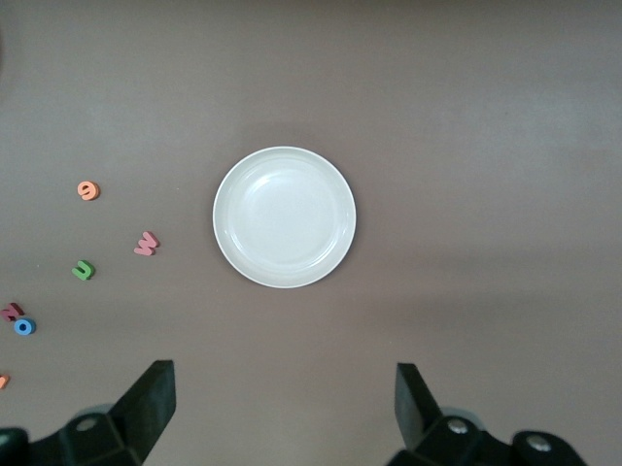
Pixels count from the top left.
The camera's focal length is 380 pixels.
**How far away does the beige plate at pixel (284, 217) sit from the point where this was shot? No need to be exact.**
54 cm

**Tell me how far into the scene pixel (126, 108) sits, measured from the camera. No need to be exact.**
52 cm

**distance from camera to pixel (429, 333)? No need to be exact.**
57 cm

**Can you tell how far pixel (187, 103) is from the camera? No need to be exact.**
52 cm

**please estimate depth for pixel (133, 367)
No need to be exact.**
58 cm

**Depth estimate for pixel (505, 377), please. No need to be exact.**
58 cm

